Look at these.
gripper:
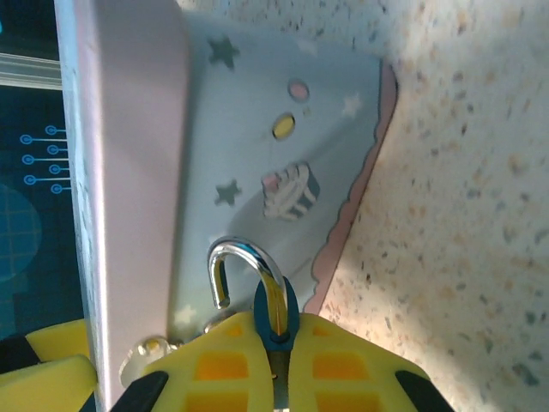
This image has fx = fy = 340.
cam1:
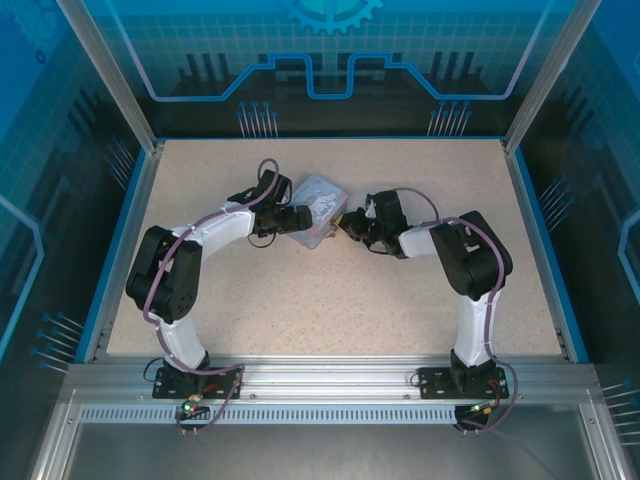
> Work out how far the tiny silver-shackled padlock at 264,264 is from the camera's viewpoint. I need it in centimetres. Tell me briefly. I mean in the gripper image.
8.0 cm.
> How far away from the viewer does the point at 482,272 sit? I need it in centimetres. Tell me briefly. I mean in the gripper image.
Depth: 7.7 cm.
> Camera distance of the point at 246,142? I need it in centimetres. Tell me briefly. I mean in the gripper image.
Depth: 7.5 cm.
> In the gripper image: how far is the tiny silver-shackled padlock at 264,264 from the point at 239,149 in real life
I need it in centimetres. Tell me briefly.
It's about 2.7 cm.
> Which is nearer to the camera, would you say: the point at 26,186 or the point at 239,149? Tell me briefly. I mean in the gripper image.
The point at 239,149.
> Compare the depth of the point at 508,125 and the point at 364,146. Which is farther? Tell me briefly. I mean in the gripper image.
The point at 364,146.
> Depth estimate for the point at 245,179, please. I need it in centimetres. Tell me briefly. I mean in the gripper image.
That's 7.9 cm.
